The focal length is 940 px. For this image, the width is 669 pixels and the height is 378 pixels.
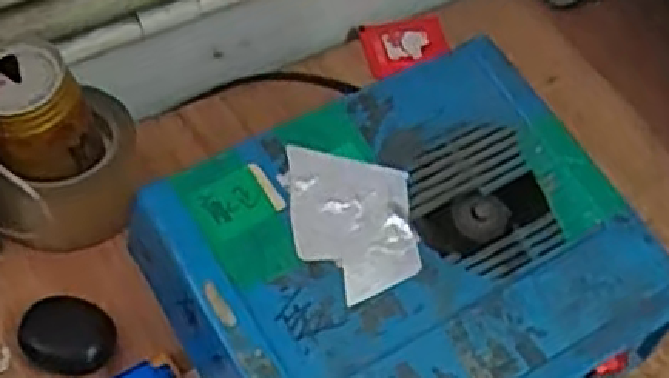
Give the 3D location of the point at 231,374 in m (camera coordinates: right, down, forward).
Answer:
(-0.052, 0.093, 0.471)

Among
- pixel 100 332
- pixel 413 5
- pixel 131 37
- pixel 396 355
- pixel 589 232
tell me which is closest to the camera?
pixel 396 355

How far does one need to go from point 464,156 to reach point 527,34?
0.871 ft

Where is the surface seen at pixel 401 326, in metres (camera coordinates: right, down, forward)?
(0.033, 0.068, 0.467)

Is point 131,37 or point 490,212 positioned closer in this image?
point 490,212

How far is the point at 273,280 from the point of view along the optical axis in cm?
46.6

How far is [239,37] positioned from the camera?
716 millimetres

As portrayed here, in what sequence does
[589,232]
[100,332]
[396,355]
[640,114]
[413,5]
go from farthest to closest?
1. [413,5]
2. [640,114]
3. [100,332]
4. [589,232]
5. [396,355]

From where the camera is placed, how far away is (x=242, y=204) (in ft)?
1.593

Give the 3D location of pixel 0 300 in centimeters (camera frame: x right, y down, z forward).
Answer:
(-21.2, 7.1, 58.7)

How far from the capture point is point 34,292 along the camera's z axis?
1.950ft

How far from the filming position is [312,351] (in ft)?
1.488

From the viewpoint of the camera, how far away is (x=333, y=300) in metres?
0.470

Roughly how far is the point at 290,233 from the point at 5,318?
219 millimetres

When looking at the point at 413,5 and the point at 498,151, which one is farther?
the point at 413,5

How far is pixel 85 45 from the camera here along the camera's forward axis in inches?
24.70

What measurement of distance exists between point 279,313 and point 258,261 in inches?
1.14

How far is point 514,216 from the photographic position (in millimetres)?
524

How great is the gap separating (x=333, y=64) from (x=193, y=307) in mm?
337

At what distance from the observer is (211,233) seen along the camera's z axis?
475 millimetres

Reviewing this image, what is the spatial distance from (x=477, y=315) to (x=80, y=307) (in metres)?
0.243

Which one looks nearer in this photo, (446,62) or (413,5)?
(446,62)

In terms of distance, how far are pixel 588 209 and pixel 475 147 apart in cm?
6.8
